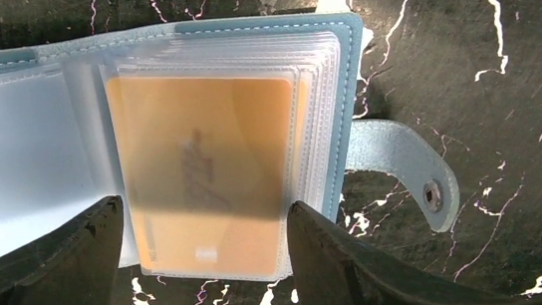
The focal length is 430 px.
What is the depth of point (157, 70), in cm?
12.0
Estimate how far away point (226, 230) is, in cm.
15.3
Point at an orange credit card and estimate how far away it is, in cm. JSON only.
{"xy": [203, 134], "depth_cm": 13.0}
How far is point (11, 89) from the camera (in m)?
0.12
